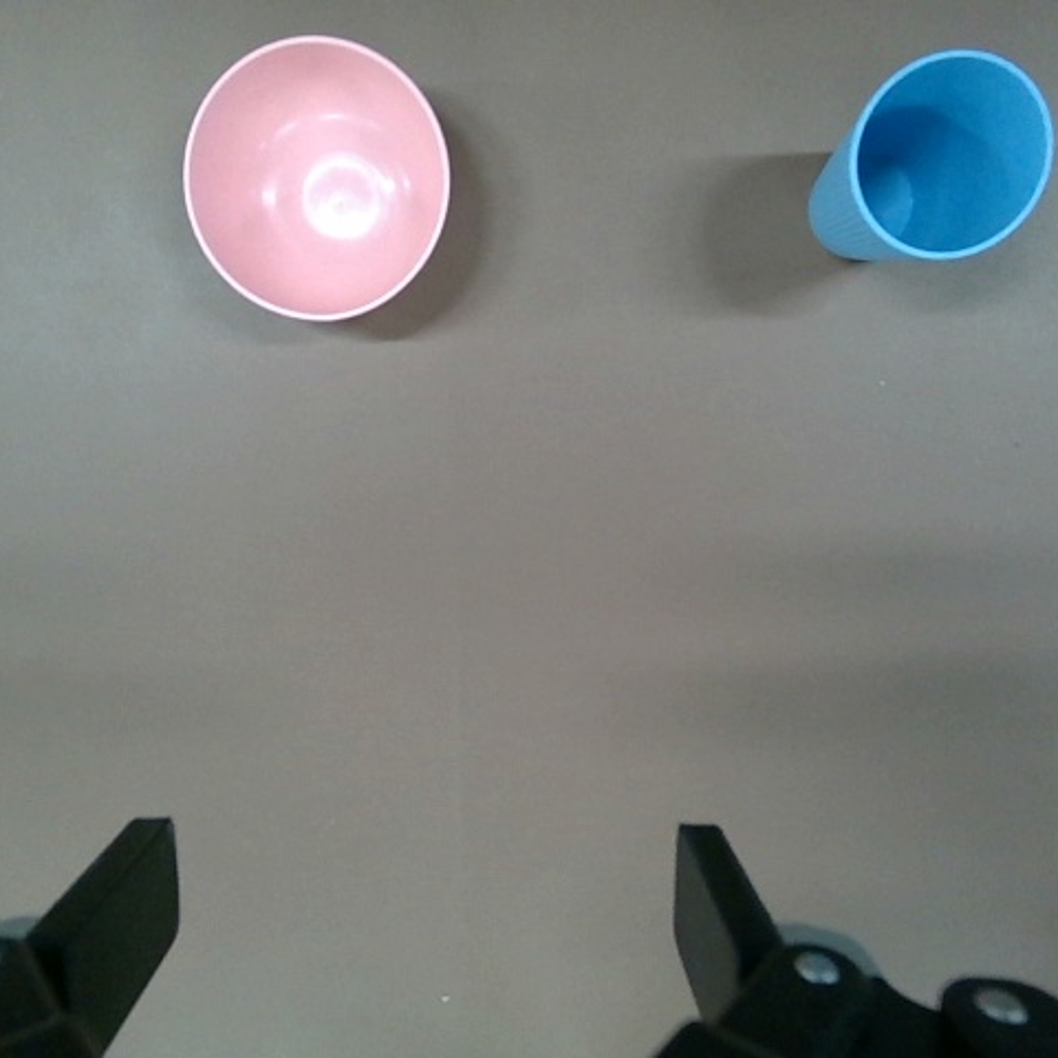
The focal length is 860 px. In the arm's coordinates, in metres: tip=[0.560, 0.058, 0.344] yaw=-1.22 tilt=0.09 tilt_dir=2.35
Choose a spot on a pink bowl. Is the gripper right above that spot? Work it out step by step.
Pink bowl: pixel (316, 177)
Where the gripper would land: (512, 545)
Gap right in the picture ~ -0.105 m
Gap up in the picture ~ 0.206 m
Picture right, in the arm's axes = (cos(yaw), sin(yaw)) = (cos(-1.22), sin(-1.22)) = (0.344, -0.939)
Picture up, in the arm's axes = (-sin(yaw), cos(yaw)) = (0.939, 0.344)
Move = gap right * picture right + gap up * picture up = -0.105 * (0.344, -0.939) + 0.206 * (0.939, 0.344) = (0.157, 0.169) m
Goal = tip + move = (0.560, 0.058) + (0.157, 0.169) = (0.717, 0.227) m
Distance to move = sqrt(0.157**2 + 0.169**2) = 0.231 m
Lined up (within 0.02 m)? 0.231 >= 0.02, so no
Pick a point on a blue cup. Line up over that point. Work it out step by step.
Blue cup: pixel (942, 166)
Where the gripper would land: (512, 545)
Gap right in the picture ~ 0.217 m
Gap up in the picture ~ 0.197 m
Picture right, in the arm's axes = (cos(yaw), sin(yaw)) = (cos(-1.22), sin(-1.22)) = (0.344, -0.939)
Picture up, in the arm's axes = (-sin(yaw), cos(yaw)) = (0.939, 0.344)
Move = gap right * picture right + gap up * picture up = 0.217 * (0.344, -0.939) + 0.197 * (0.939, 0.344) = (0.260, -0.136) m
Goal = tip + move = (0.560, 0.058) + (0.260, -0.136) = (0.820, -0.078) m
Distance to move = sqrt(0.260**2 + (-0.136)**2) = 0.293 m
Lined up already (within 0.02 m)? 0.293 >= 0.02, so no
